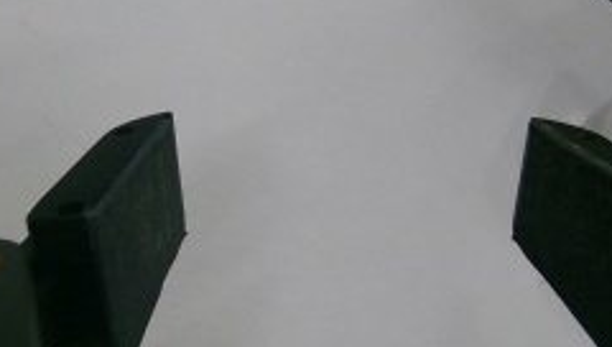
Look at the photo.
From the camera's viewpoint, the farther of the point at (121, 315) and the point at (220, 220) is the point at (220, 220).
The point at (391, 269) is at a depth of 21.5 centimetres.
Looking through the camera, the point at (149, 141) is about 9.4 centimetres away.
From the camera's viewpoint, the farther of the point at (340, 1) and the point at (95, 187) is the point at (340, 1).
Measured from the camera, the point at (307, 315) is 18.9 centimetres away.
